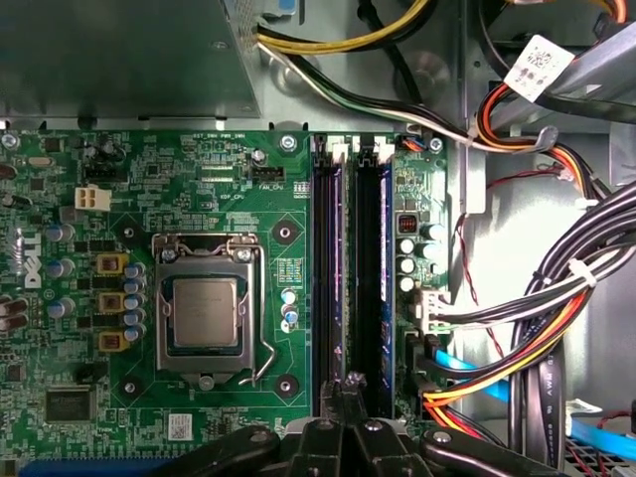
Input: The motherboard at (x=155, y=337) from the CPU socket at (x=209, y=285), distance?
A. 1.5 inches
B. 4.1 inches
C. 2.4 inches
Output: A
Input: How about the CPU socket at (x=209, y=285), does it exceed 1 inch across?
A. Yes
B. No
Output: A
Input: At what distance from the camera does the motherboard at (x=155, y=337) appear?
A. 13.9 inches
B. 4.0 inches
C. 7.4 inches
D. 2.1 inches
Output: C
Input: How far away does the CPU socket at (x=209, y=285) sit from the point where this was shot?
A. 14.7 inches
B. 7.3 inches
C. 10.4 inches
D. 20.8 inches
Output: B
